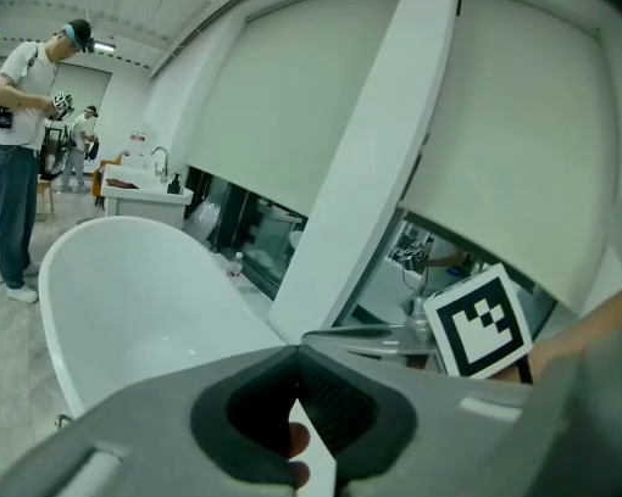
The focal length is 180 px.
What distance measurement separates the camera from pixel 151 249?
0.735 metres

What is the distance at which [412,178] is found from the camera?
592mm

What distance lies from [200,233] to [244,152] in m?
0.754

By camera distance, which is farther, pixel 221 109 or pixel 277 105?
pixel 221 109

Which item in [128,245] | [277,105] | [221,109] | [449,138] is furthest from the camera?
[221,109]

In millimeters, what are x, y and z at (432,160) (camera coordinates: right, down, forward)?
(425, -312, 558)

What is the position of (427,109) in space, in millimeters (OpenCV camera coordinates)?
(363, -434, 449)

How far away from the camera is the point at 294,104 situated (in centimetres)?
83.3

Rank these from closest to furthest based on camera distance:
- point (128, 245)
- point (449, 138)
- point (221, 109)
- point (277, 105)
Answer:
point (449, 138) → point (128, 245) → point (277, 105) → point (221, 109)

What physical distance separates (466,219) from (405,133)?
33.8 cm

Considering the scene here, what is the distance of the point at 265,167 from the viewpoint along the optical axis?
926mm

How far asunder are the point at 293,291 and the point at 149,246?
29.96 inches

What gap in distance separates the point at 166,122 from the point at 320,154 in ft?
6.146

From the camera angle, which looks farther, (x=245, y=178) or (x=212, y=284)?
(x=245, y=178)

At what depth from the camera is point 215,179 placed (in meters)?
1.531

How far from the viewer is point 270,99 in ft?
3.015

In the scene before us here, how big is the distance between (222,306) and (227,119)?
1274mm

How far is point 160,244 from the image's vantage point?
764mm

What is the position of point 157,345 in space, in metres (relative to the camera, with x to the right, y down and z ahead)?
(-0.790, 0.498, 0.703)

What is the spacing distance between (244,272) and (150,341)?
700 millimetres

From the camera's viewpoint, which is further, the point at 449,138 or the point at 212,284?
the point at 212,284

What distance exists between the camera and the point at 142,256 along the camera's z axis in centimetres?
70.0

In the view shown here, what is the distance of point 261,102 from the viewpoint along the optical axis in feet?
3.124
